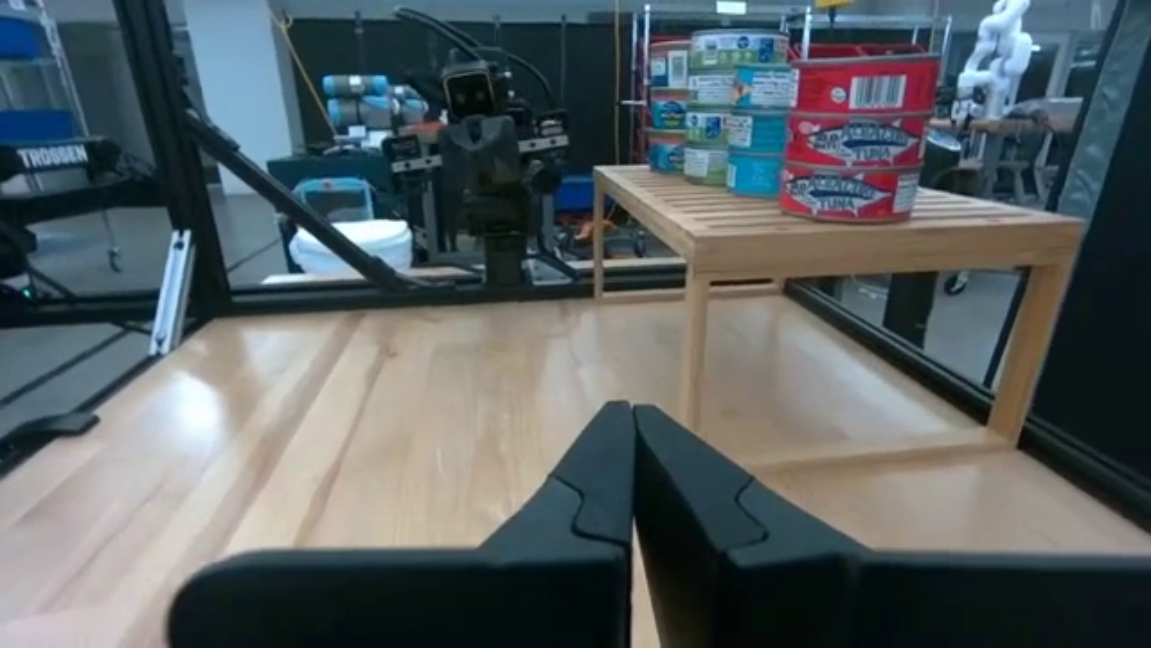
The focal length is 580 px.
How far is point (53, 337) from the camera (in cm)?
69.1
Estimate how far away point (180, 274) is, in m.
0.65
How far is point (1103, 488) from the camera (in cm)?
37.0
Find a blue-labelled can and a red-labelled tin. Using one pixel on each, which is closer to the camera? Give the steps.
Blue-labelled can: at (752, 168), depth: about 44.9 cm
Red-labelled tin: at (833, 141), depth: about 34.7 cm
Compare the depths: 34.7 < 44.9
Answer: red-labelled tin
